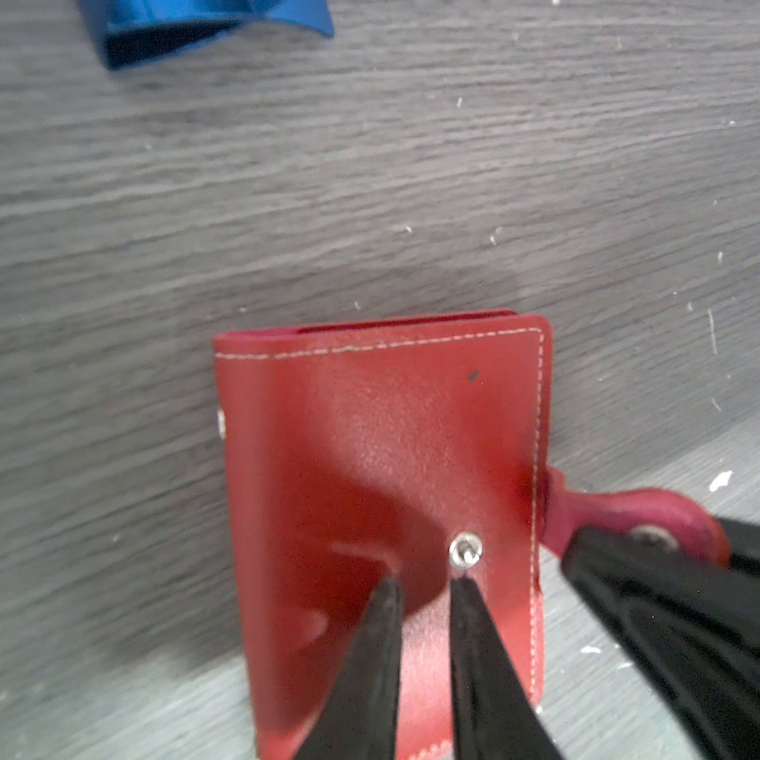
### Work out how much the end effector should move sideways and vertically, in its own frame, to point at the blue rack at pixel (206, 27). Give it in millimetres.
Left: 36 mm, up: 104 mm.

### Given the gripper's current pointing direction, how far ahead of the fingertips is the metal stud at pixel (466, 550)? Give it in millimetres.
7 mm.

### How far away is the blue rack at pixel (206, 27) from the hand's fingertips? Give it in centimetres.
11 cm.

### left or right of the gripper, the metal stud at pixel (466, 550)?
Right.

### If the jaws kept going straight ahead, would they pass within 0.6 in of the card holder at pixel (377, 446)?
No.

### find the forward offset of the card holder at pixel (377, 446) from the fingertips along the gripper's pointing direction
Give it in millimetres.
8 mm.

